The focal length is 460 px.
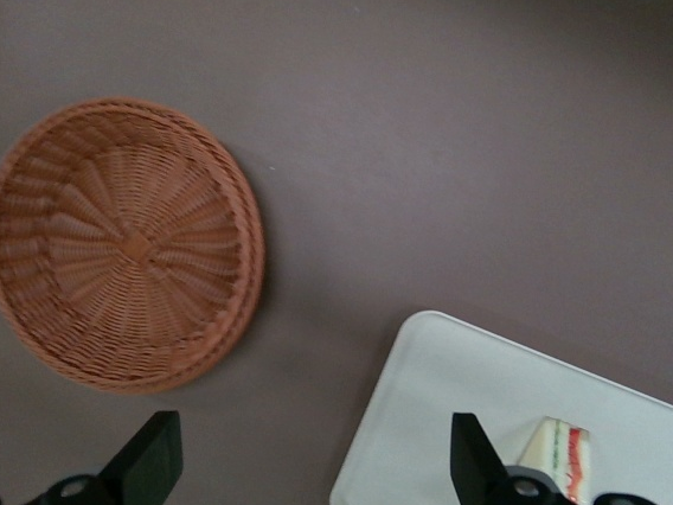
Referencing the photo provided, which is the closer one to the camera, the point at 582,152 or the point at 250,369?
the point at 582,152

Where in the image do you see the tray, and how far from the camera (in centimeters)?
(431, 397), 48.8 centimeters

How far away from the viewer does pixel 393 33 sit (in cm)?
47.2

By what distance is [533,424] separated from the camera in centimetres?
47.7

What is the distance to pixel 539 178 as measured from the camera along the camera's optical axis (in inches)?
18.26

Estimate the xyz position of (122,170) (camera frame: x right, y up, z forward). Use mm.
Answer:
(-227, 87, 500)

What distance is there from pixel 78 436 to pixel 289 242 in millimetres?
342

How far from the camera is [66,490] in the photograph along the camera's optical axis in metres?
0.102

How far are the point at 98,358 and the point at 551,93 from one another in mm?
543

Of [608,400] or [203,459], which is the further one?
[203,459]

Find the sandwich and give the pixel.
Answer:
(561, 453)

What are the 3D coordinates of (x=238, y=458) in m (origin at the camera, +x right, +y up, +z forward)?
(-0.111, -0.235, 0.518)

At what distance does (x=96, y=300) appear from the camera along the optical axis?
1.676 ft

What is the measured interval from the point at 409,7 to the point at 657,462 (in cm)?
54.1

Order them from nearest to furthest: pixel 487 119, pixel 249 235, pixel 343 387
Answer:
pixel 249 235 < pixel 487 119 < pixel 343 387

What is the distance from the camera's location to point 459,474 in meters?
0.129

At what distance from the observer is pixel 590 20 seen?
0.450m

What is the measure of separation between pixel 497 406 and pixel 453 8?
0.413 m

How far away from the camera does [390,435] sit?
49.5cm

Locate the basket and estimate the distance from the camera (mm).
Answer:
(120, 240), 504 mm
